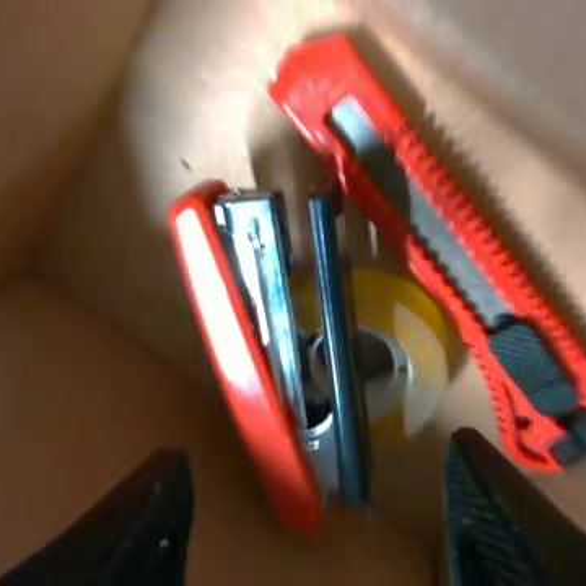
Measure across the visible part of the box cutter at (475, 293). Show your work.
Physical span: about 14.6 cm
Endpoints: (310, 41), (583, 456)
Span in pixels = sqrt((583 - 310)^2 + (456 - 41)^2) = 497 px
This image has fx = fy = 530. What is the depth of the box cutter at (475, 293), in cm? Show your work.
Distance from the camera = focal length * physical span / span in pixels = 530 * 14.6 / 497 = 15.6 cm
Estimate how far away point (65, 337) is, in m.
0.174
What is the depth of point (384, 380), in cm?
15.7
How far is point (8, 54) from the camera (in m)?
0.104
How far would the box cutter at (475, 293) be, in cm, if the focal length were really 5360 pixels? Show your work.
Distance from the camera = focal length * physical span / span in pixels = 5360 * 14.6 / 497 = 157.5 cm
